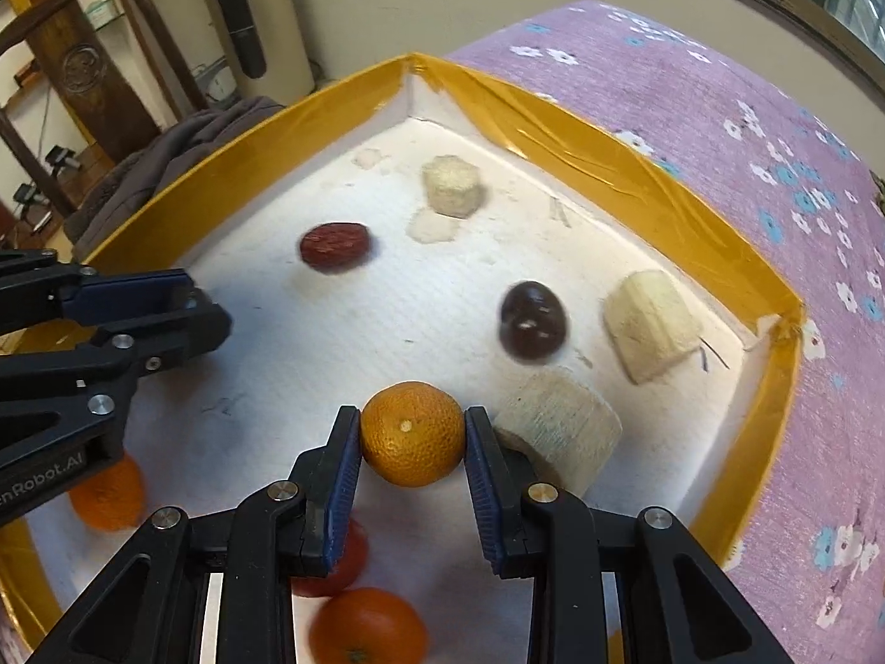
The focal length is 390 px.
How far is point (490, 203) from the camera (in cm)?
17.0
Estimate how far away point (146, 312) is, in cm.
13.1
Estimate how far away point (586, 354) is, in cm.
13.5
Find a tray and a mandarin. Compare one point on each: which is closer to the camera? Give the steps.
Tray: at (601, 141), depth: about 13.9 cm
Mandarin: at (412, 441), depth: about 10.1 cm
Compare the depths: 10.1 < 13.9
Closer to the camera: mandarin
